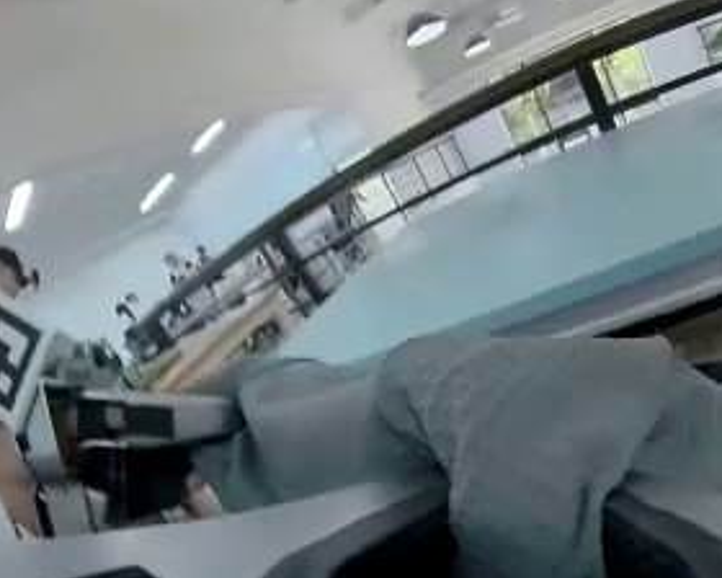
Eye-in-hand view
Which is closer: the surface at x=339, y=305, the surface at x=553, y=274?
the surface at x=553, y=274
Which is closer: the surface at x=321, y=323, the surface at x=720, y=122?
the surface at x=720, y=122
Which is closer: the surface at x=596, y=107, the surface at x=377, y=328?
the surface at x=377, y=328
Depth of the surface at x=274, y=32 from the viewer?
184.6 inches
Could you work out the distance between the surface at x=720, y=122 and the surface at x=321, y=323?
32.3 inches
